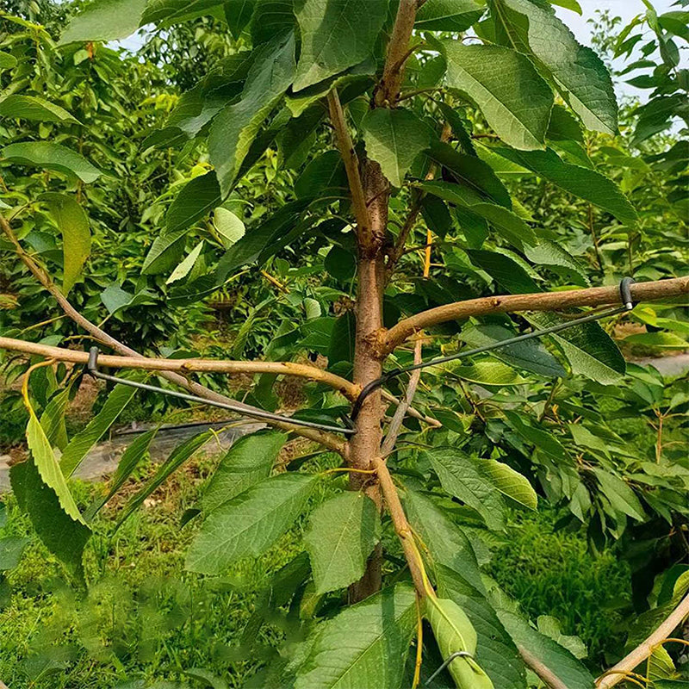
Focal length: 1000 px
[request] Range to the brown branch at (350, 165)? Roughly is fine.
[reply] ~92 centimetres
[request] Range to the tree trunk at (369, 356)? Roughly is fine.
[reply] ~97 centimetres
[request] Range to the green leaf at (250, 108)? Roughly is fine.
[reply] ~81 centimetres
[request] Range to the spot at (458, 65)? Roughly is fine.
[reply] ~85 centimetres
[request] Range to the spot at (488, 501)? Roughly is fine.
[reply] ~96 centimetres
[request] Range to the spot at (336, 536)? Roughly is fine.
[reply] ~85 centimetres
